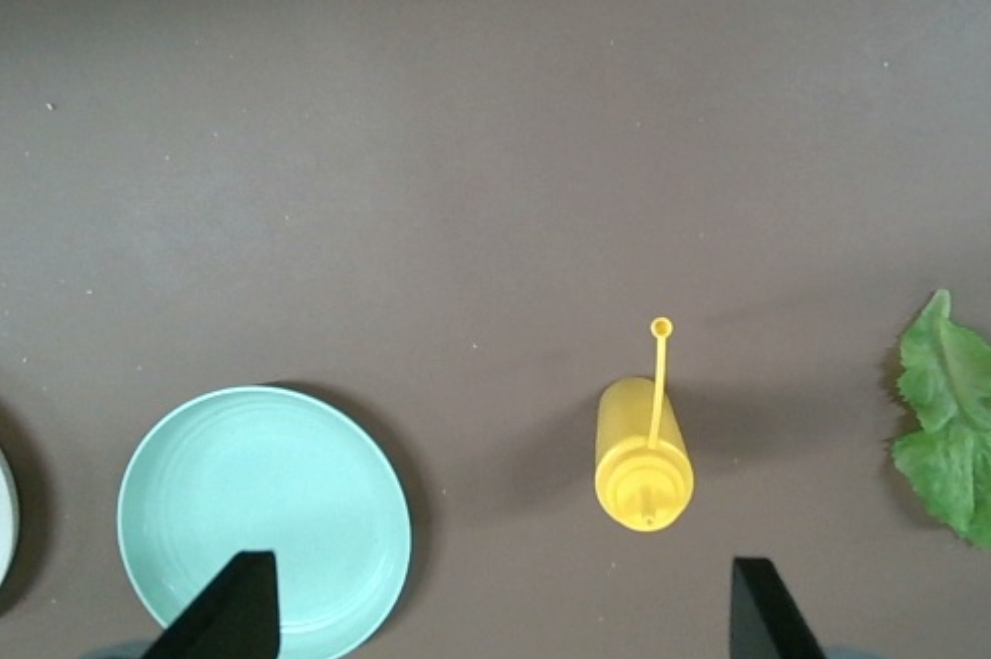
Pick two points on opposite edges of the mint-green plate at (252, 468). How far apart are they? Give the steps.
Actual size ≈ 19.8 cm
Edge pixels: (128, 465), (403, 580)
Size in pixels = sqrt((403 - 128)^2 + (580 - 465)^2) = 298 px
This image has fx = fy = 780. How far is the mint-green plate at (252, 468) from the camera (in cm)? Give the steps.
Distance = focal length * actual size / size in pixels = 780 * 19.8 / 298 = 51.8 cm
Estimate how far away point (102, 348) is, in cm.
52.9
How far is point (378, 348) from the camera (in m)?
0.520
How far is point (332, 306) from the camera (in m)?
0.518
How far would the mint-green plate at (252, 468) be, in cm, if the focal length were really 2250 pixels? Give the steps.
Distance = focal length * actual size / size in pixels = 2250 * 19.8 / 298 = 149.5 cm
